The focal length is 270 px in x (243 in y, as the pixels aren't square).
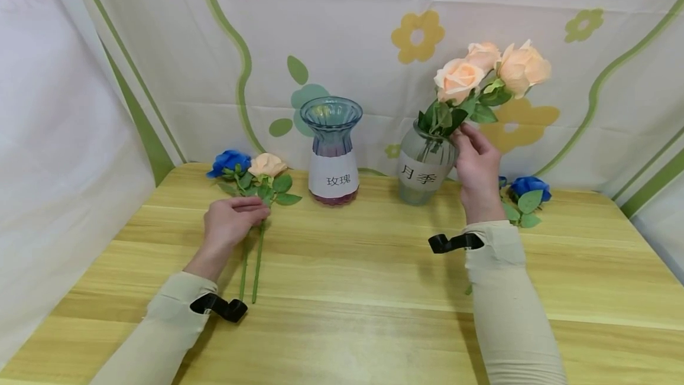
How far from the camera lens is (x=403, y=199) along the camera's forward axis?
0.562 meters

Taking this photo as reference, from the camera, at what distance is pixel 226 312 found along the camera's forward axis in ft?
1.270

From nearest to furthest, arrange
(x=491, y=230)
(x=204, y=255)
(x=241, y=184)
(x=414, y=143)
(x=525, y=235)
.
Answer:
(x=491, y=230) → (x=204, y=255) → (x=414, y=143) → (x=525, y=235) → (x=241, y=184)

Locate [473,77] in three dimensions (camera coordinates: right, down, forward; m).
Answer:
(0.169, -0.164, 0.340)

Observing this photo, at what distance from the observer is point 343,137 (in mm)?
458

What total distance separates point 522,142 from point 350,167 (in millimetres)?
356

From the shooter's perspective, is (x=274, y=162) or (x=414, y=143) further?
(x=274, y=162)

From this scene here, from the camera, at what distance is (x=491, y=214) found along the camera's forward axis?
365 mm

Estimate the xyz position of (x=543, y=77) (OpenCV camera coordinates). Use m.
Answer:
(0.275, -0.174, 0.357)

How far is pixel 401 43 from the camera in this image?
0.422 meters

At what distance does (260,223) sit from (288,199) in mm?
83

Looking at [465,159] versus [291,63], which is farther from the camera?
[291,63]

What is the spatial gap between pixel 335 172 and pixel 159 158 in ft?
1.358

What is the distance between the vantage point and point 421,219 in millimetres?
555

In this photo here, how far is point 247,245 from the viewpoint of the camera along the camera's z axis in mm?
504

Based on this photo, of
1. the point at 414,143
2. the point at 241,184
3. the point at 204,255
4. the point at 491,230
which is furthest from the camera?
the point at 241,184

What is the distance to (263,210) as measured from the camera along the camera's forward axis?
0.495m

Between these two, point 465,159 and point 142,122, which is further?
point 142,122

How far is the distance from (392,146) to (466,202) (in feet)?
0.754

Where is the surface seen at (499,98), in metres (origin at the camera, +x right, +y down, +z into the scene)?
(0.252, -0.168, 0.424)

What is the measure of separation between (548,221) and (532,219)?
3.6 cm

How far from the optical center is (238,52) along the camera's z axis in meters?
0.468

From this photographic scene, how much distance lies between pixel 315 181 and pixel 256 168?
0.168 meters
